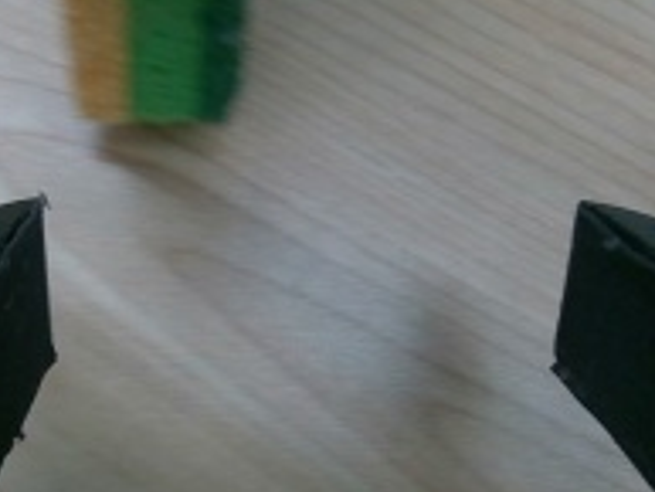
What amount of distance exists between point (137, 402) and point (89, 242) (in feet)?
0.095

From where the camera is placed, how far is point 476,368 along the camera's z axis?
13.3cm

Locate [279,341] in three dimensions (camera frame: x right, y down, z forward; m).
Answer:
(-0.009, 0.016, 0.129)

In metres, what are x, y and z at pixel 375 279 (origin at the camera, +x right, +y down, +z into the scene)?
(0.008, 0.006, 0.133)

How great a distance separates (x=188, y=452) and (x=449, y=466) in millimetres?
44

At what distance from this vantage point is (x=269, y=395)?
0.127 metres

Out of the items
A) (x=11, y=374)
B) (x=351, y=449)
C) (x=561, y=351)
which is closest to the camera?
(x=11, y=374)

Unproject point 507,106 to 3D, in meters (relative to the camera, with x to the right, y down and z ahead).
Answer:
(0.034, -0.027, 0.143)

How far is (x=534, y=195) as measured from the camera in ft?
0.461

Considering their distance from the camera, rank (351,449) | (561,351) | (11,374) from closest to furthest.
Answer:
1. (11,374)
2. (561,351)
3. (351,449)

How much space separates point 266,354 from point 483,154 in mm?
55

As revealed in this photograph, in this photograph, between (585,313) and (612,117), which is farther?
(612,117)

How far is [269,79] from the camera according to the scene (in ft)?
0.453

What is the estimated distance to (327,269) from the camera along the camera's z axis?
0.434ft

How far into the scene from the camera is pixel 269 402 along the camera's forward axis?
4.98 inches

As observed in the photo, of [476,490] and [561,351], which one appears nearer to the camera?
[561,351]

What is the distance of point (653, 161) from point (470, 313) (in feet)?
0.153

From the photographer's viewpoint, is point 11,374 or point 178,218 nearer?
point 11,374

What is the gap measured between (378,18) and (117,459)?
94 millimetres

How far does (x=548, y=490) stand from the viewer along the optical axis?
0.427ft

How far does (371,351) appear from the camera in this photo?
0.131 meters

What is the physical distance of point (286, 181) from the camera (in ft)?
0.442

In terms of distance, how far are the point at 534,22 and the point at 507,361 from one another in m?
0.066
